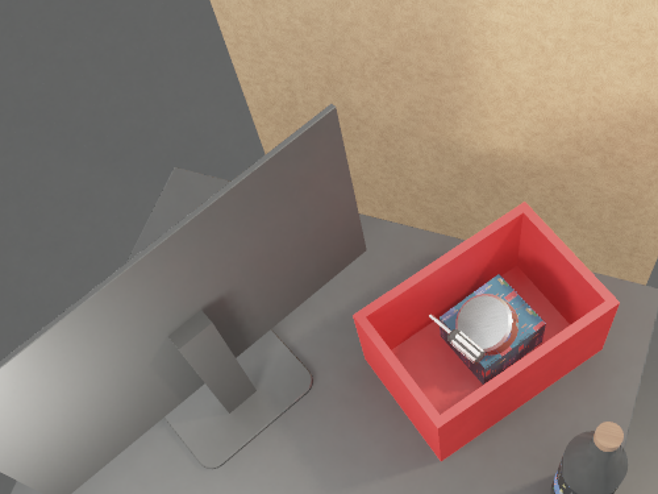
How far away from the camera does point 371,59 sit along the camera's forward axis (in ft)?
5.166

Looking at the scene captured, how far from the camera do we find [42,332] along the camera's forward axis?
3.105ft

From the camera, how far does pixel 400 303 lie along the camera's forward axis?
1.248 metres

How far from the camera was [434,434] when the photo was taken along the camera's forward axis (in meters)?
1.172

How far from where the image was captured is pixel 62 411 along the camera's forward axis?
3.516 feet

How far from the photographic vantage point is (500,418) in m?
1.280

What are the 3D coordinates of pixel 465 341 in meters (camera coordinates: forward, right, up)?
(1.215, 0.190, -0.133)

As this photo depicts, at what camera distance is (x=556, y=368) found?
1.243m

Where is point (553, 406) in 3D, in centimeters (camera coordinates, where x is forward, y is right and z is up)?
(128.8, 33.3, -23.7)

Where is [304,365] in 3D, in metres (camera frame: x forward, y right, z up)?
(1.365, -0.038, -0.187)

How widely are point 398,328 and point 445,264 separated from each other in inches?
5.50

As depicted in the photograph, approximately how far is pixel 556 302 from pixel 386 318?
280 mm

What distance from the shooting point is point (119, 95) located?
103.60 inches

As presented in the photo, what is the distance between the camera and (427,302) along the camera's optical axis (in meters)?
1.301

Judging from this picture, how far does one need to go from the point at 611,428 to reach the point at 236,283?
0.499 metres
